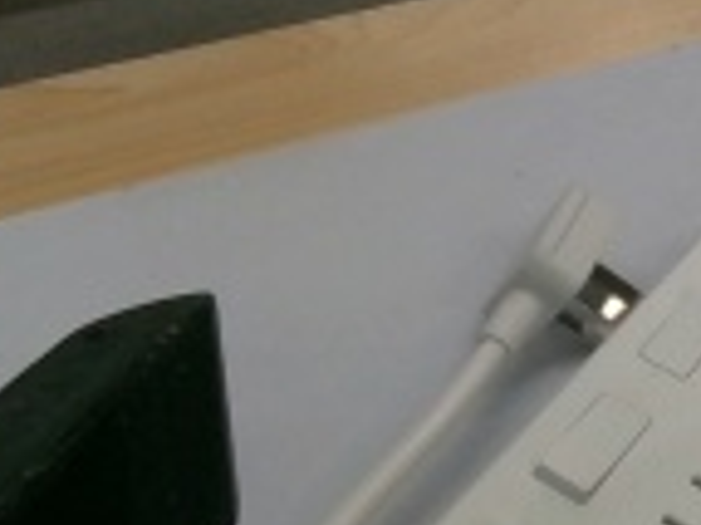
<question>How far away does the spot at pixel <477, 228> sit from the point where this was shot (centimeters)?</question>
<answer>~32.6 centimeters.</answer>
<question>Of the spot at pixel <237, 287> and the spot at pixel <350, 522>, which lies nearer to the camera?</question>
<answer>The spot at pixel <350, 522>.</answer>
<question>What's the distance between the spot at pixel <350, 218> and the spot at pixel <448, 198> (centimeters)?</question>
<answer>~3.1 centimeters.</answer>
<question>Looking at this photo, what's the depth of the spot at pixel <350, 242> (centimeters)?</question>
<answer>~32.5 centimeters.</answer>
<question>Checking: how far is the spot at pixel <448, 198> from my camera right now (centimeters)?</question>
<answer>~33.6 centimeters.</answer>
